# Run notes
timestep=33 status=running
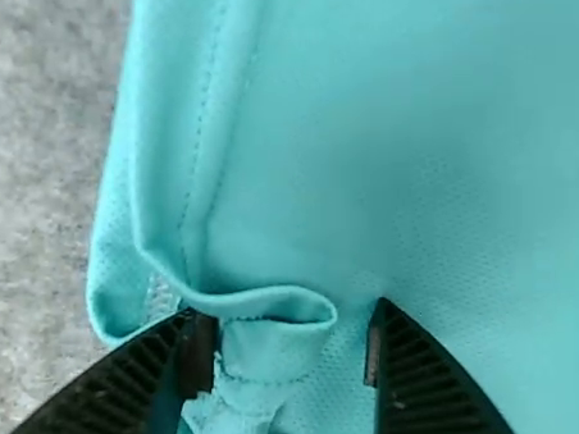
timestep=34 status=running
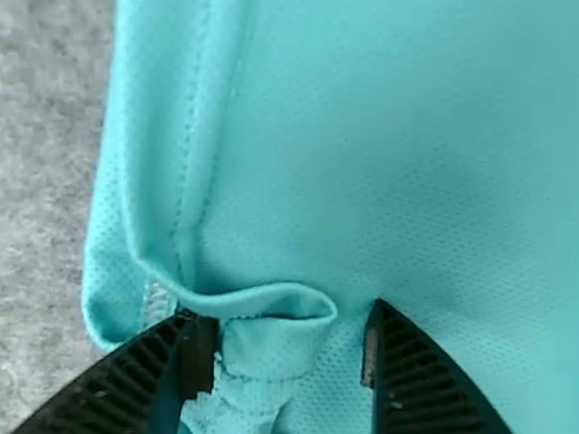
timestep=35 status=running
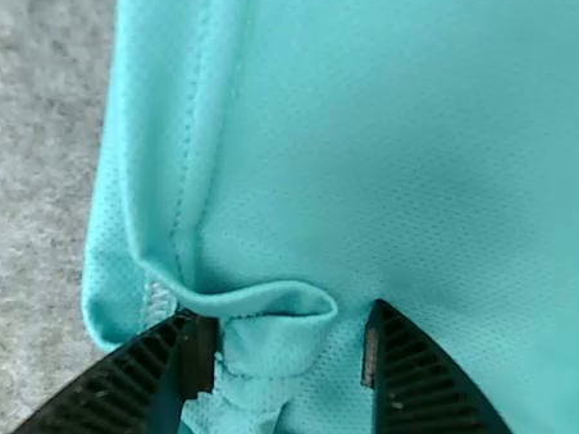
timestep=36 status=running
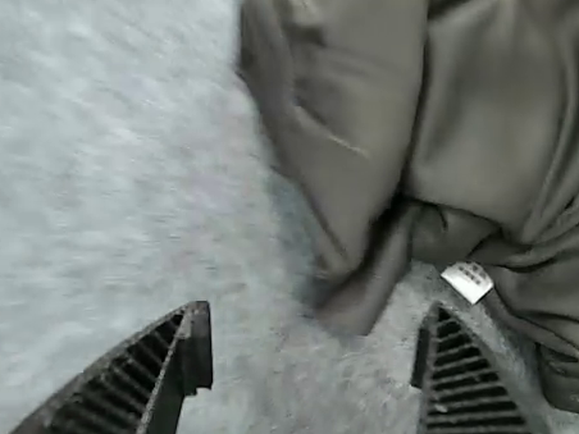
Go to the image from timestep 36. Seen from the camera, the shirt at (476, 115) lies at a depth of 146 mm.
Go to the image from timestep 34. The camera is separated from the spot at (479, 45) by 96 mm.
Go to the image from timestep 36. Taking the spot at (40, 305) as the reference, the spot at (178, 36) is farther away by 24 mm.
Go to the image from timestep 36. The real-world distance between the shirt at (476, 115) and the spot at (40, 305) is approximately 120 mm.
